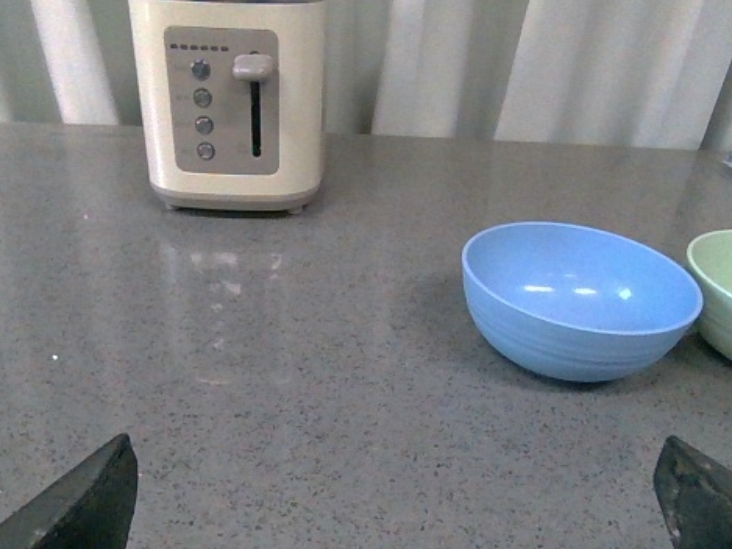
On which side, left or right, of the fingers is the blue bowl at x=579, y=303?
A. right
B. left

A.

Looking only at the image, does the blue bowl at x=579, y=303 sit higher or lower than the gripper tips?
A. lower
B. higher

B.

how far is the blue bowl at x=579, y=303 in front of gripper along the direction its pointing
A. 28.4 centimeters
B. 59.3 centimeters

A.

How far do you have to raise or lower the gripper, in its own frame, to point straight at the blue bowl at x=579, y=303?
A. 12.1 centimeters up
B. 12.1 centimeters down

B.

